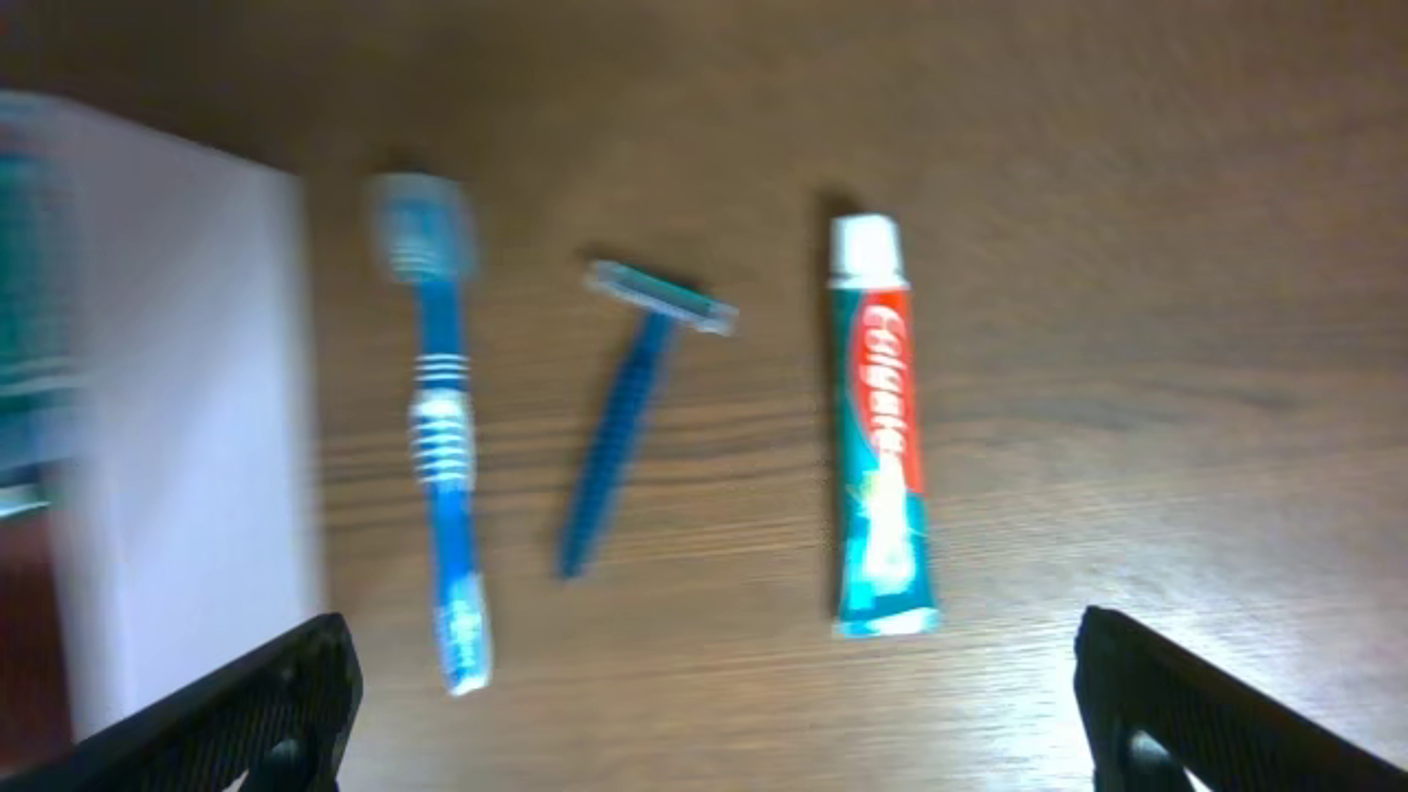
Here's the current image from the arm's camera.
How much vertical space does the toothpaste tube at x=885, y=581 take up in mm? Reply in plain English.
It's 19 millimeters tall.
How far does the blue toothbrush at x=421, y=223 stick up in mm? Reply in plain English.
Its top is 18 millimeters up.
